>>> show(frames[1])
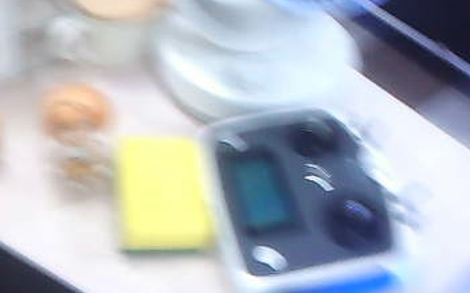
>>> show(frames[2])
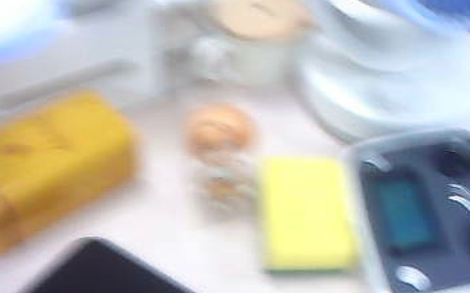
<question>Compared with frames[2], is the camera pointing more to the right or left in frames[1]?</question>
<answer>right</answer>
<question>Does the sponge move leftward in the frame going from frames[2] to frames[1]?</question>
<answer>yes</answer>
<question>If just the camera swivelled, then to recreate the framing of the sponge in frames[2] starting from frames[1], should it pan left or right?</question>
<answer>left</answer>
